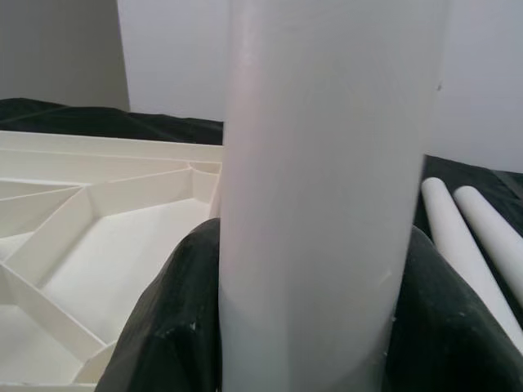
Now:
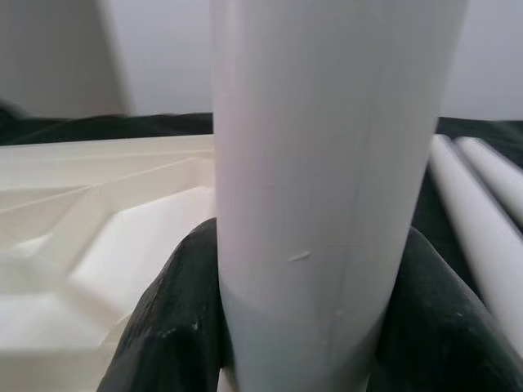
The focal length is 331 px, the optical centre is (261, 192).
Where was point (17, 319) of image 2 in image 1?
out of view
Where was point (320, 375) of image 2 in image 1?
out of view
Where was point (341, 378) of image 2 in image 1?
out of view
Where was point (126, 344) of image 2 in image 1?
on the gripper
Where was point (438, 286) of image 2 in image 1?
on the gripper
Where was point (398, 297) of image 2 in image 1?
on the gripper
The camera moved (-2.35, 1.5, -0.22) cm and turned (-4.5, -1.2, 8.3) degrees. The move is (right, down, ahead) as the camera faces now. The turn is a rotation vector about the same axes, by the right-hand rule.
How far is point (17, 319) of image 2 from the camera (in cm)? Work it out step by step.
Match in image 1: out of view, so can't triangulate
Estimated depth ≈ 19.0 cm
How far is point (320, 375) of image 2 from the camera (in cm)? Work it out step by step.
Match in image 1: out of view, so can't triangulate
Estimated depth ≈ 6.1 cm
